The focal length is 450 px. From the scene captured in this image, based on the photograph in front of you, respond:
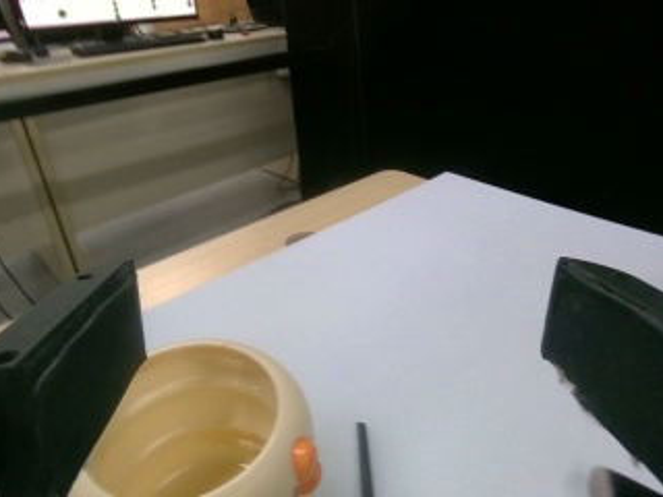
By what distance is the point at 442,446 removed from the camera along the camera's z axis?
0.911 feet

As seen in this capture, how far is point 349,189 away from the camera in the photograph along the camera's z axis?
65.7 centimetres

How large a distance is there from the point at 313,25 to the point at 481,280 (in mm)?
1123

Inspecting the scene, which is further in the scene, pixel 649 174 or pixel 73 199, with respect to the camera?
pixel 73 199

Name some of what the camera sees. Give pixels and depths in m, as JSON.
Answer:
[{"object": "cup", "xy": [202, 429], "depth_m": 0.236}]

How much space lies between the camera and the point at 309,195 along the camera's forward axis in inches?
61.96

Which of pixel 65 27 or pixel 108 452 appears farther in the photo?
pixel 65 27

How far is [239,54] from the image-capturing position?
1208mm

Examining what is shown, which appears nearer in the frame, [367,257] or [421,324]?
[421,324]

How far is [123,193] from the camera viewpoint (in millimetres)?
1458

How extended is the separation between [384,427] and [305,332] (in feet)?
0.341

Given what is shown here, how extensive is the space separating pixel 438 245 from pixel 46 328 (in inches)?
17.57

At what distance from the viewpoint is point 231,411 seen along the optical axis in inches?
9.21

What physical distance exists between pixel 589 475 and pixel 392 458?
109 millimetres

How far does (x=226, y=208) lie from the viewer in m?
1.976

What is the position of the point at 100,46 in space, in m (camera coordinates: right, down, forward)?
(-0.776, -0.679, 1.443)

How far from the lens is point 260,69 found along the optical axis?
1226mm

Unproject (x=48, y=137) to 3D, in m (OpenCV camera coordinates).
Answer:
(-0.820, -0.322, 1.235)
